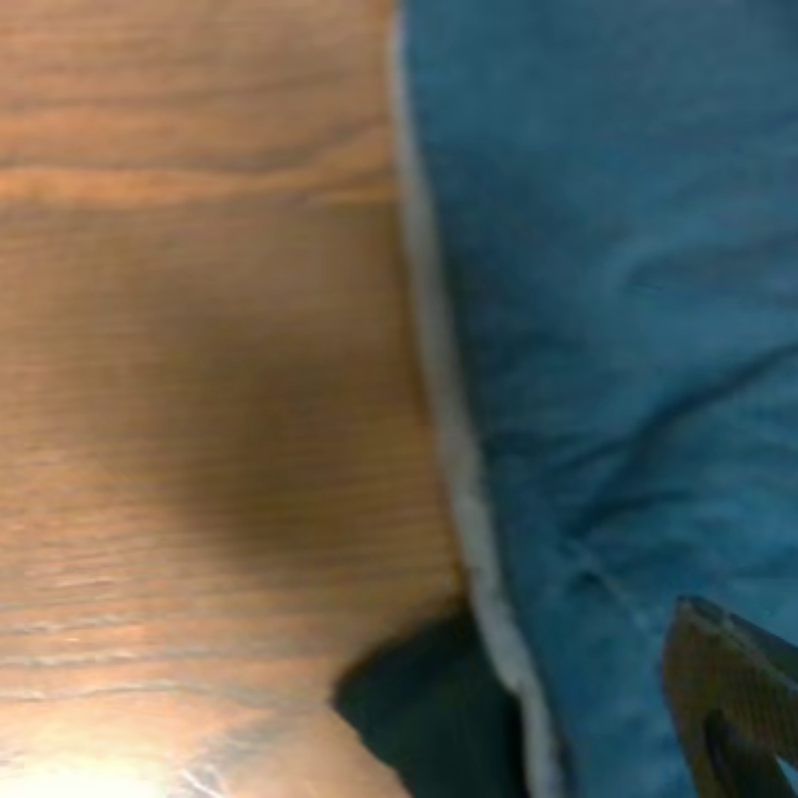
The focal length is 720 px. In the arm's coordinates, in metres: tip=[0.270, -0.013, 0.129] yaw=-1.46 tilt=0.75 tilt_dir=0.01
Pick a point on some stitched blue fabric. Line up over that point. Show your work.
Stitched blue fabric: pixel (723, 165)
Going straight down, the gripper lands at: (261, 645)
Offset right in the image ~ 0.179 m
Offset up in the image ~ 0.182 m
Image right, in the arm's axes = (cos(yaw), sin(yaw)) = (cos(-1.46), sin(-1.46)) = (0.111, -0.994)
Image up, in the arm's axes = (-sin(yaw), cos(yaw)) = (0.994, 0.111)
Move = offset right * image right + offset up * image up = 0.179 * (0.111, -0.994) + 0.182 * (0.994, 0.111) = (0.201, -0.158) m
Goal = tip + move = (0.270, -0.013) + (0.201, -0.158) = (0.471, -0.171) m
Length of the move = sqrt(0.201**2 + (-0.158)**2) = 0.256 m
Lined up before the move (within 0.02 m)? 0.256 >= 0.02, so no
